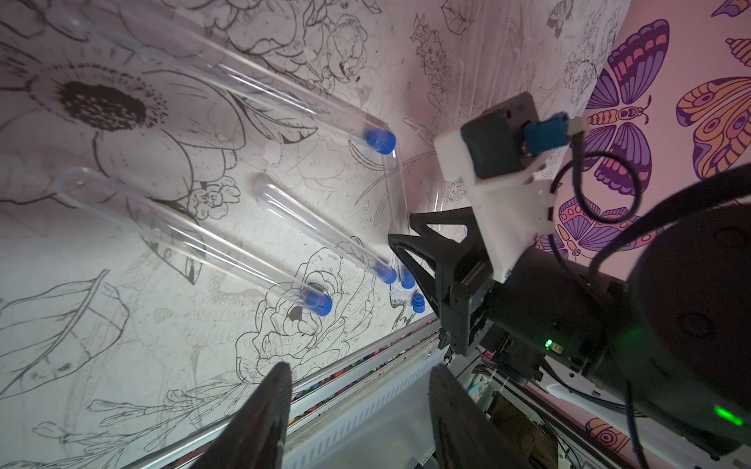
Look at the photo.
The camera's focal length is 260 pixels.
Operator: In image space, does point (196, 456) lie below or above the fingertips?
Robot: below
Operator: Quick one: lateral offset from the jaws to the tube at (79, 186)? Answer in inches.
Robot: 4.2 in left
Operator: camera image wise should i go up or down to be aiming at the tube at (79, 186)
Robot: up
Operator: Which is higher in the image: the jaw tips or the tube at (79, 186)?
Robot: the tube at (79, 186)
